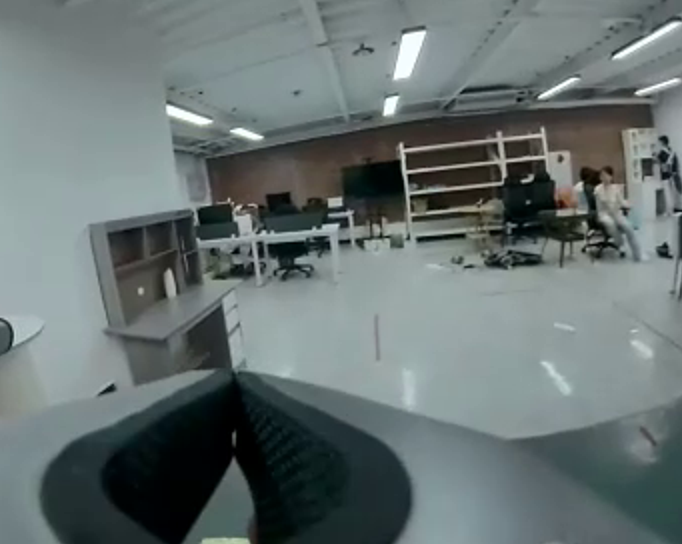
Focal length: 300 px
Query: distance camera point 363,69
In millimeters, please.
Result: 3626
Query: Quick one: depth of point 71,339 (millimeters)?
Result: 1132
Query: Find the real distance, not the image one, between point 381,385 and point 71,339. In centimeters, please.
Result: 193.7
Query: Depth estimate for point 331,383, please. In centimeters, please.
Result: 218.2
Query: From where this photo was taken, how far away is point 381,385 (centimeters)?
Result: 214.5
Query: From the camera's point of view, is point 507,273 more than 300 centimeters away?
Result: Yes.
